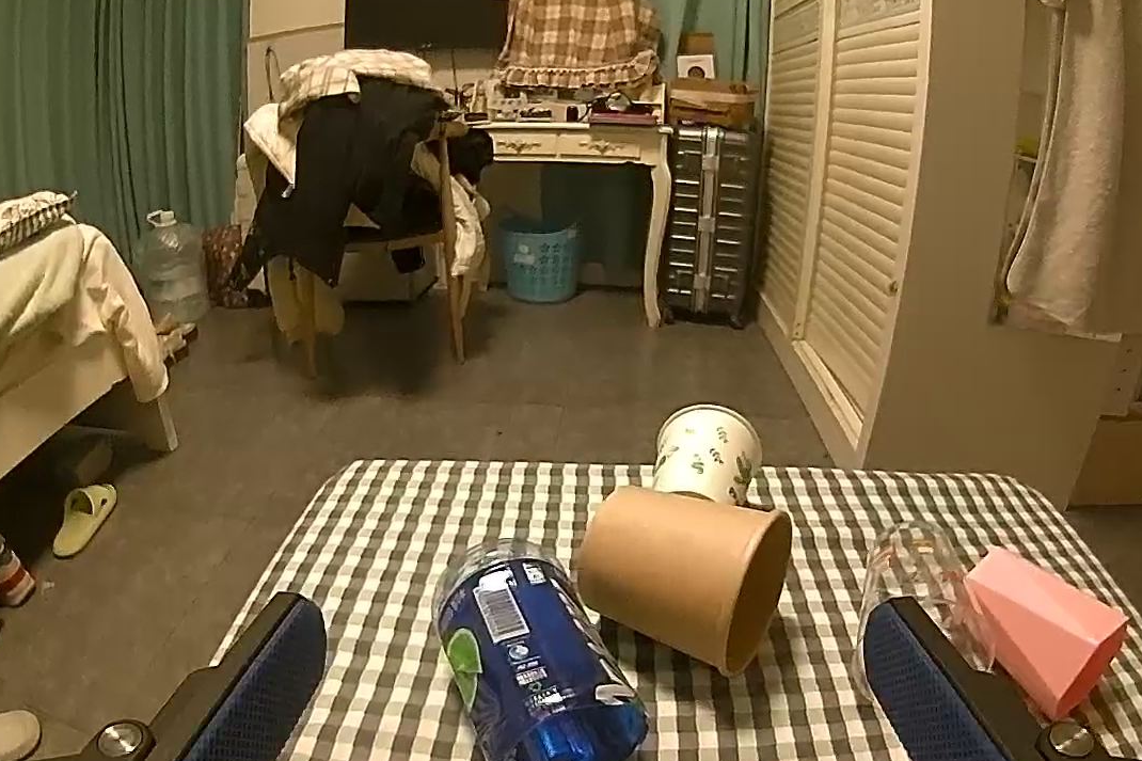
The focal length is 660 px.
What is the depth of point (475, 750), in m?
0.270
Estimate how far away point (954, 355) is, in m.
1.144
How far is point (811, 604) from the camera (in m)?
0.363
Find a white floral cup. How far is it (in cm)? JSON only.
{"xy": [710, 455], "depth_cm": 39.7}
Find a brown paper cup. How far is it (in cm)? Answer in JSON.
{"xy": [688, 575], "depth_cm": 29.1}
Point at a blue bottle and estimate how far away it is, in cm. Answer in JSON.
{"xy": [539, 671], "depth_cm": 24.0}
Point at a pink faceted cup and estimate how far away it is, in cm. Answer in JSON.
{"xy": [1046, 639], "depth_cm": 26.4}
